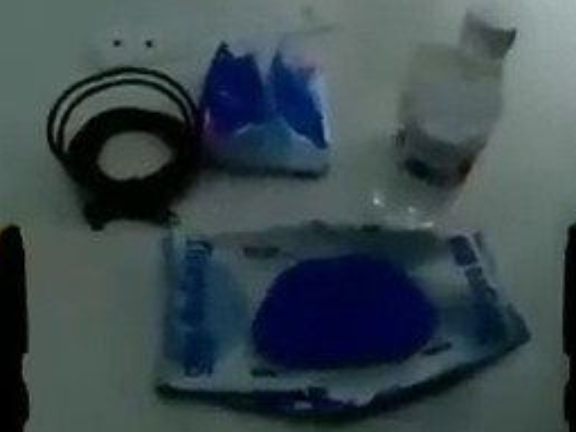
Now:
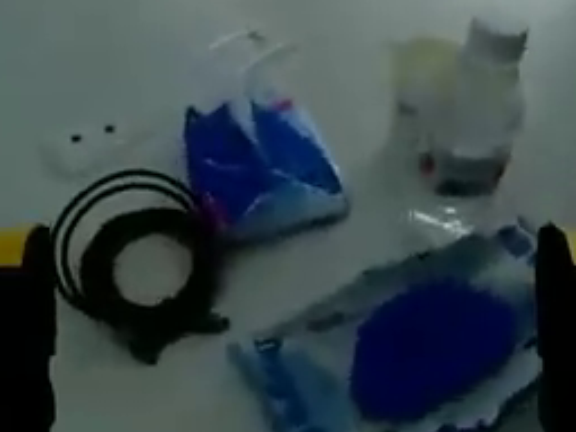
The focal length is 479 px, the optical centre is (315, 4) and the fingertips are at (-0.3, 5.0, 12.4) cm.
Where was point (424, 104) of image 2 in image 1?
[417, 91]
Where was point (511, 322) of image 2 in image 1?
[431, 322]
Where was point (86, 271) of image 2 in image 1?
[78, 139]
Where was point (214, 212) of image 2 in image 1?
[206, 125]
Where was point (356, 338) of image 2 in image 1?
[279, 275]
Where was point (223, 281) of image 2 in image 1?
[190, 189]
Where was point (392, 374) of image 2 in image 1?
[298, 322]
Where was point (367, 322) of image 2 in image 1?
[297, 267]
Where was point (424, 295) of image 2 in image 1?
[359, 266]
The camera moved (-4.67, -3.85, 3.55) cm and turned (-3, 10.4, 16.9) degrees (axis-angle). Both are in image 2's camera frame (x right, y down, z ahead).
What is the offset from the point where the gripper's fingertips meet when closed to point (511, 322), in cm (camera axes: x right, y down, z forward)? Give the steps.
Same point in image 1: (431, 322)
Lens distortion: too large to triangulate
Depth by eye ≈ 23.6 cm
Right of the camera ≈ 12.5 cm
Down from the camera ≈ 20.3 cm
Offset = (right, down, depth) - fingertips = (12.5, 20.3, 23.6) - (-0.3, 5.0, 12.4) = (12.8, 15.3, 11.2) cm
Between the fingers? no
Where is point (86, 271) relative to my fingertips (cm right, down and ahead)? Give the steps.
Same point in image 1: (78, 139)
Lens distortion: too large to triangulate
Depth by eye ≈ 27.2 cm
Right of the camera ≈ -16.2 cm
Down from the camera ≈ 18.9 cm
Offset = (right, down, depth) - fingertips = (-16.2, 18.9, 27.2) - (-0.3, 5.0, 12.4) = (-15.9, 13.9, 14.8) cm
Between the fingers? no
